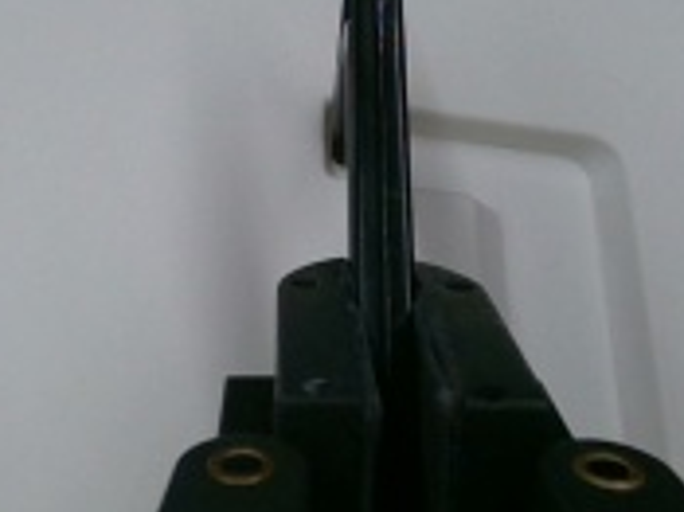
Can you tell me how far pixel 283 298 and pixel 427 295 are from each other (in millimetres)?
17

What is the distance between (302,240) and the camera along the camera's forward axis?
0.148 metres

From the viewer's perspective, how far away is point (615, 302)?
0.162 meters

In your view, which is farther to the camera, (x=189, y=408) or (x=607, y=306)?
(x=607, y=306)

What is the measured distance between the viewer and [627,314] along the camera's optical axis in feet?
0.520

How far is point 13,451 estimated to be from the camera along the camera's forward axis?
111 millimetres

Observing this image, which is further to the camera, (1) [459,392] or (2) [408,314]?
(2) [408,314]

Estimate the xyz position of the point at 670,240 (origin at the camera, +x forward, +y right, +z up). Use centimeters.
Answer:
(16.6, 6.2, 0.3)

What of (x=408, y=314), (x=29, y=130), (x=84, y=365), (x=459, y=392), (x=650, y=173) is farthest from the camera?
(x=650, y=173)

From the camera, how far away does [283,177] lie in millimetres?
156

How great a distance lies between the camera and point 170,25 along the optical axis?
163 millimetres

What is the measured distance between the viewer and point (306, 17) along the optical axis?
6.74 inches

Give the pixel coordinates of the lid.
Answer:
[48, 283]

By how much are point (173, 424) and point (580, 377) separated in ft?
0.237

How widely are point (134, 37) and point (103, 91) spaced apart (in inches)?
0.57

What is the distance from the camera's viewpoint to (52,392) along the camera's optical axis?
11.8cm

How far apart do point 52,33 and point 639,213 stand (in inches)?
4.59

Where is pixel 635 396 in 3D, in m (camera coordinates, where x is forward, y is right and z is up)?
(0.149, 0.050, -0.024)
